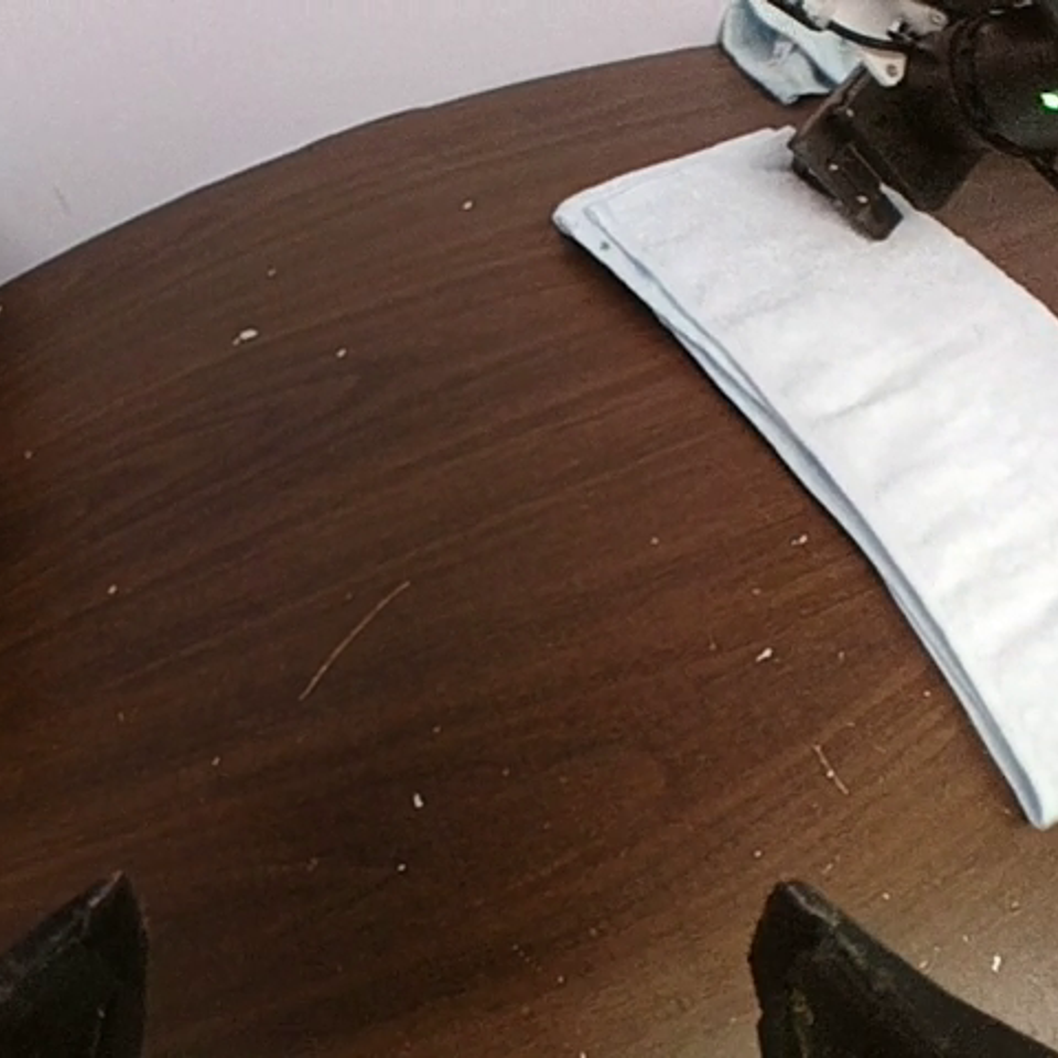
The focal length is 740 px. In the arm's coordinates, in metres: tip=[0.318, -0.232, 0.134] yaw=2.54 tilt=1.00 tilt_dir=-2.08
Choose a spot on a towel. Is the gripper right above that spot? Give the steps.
Towel: pixel (920, 391)
Spot straight below the gripper: (512, 955)
Gap right in the picture: about 0.176 m
Gap up in the picture: about 0.187 m
Picture right, in the arm's axes = (cos(yaw), sin(yaw)) = (cos(2.54), sin(2.54)) = (-0.824, 0.566)
Picture up, in the arm's axes = (-sin(yaw), cos(yaw)) = (-0.566, -0.824)
Move = gap right * picture right + gap up * picture up = 0.176 * (-0.824, 0.566) + 0.187 * (-0.566, -0.824) = (-0.251, -0.054) m
New position = tip + move = (0.318, -0.232) + (-0.251, -0.054) = (0.067, -0.286) m
Distance to move = sqrt((-0.251)^2 + (-0.054)^2) = 0.257 m
Lined up (within 0.02 m)? 0.257 >= 0.02, so no
